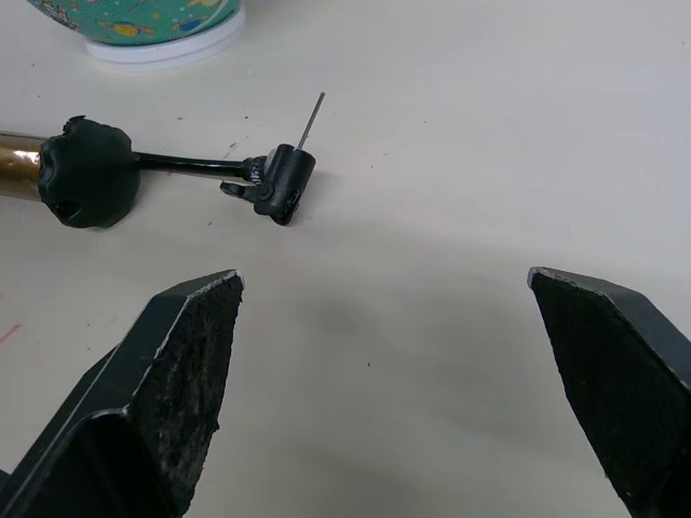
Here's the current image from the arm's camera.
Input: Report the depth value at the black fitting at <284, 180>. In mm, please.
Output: 168 mm
